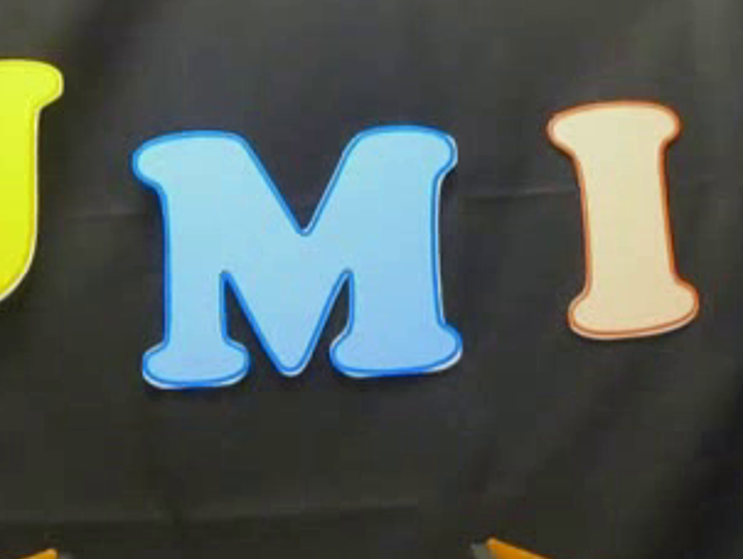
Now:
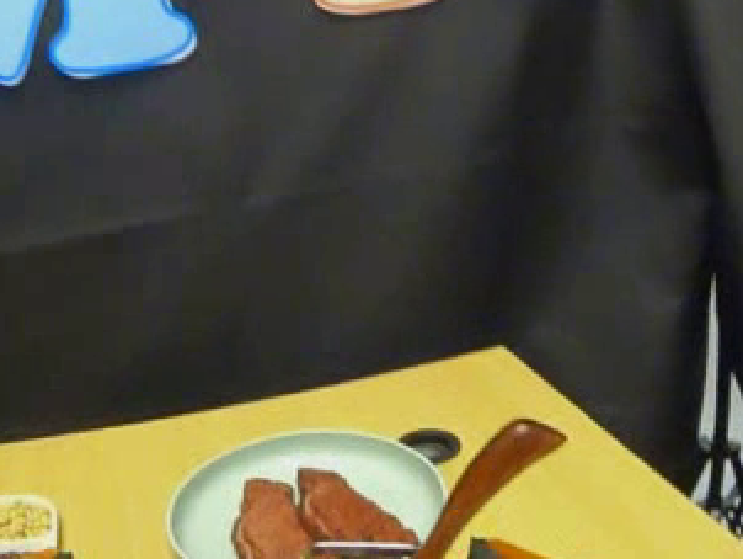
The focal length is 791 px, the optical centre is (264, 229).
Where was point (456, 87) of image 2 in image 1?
[681, 405]
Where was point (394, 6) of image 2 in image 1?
[640, 333]
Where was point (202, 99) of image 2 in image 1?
[457, 403]
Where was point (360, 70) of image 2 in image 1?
[600, 384]
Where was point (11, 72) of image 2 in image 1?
[292, 364]
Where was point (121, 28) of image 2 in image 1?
[398, 337]
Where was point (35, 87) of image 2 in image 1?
[312, 379]
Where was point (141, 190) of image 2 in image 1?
[395, 477]
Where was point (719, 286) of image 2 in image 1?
out of view
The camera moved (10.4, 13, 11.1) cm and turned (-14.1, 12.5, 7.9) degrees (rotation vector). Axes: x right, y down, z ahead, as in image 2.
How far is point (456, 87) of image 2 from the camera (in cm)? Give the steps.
Match in image 1: (681, 405)
Lens distortion: too large to triangulate
Depth ≈ 83.0 cm
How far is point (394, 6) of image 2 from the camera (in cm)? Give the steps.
Match in image 1: (640, 333)
Lens distortion: too large to triangulate
Depth ≈ 81.7 cm
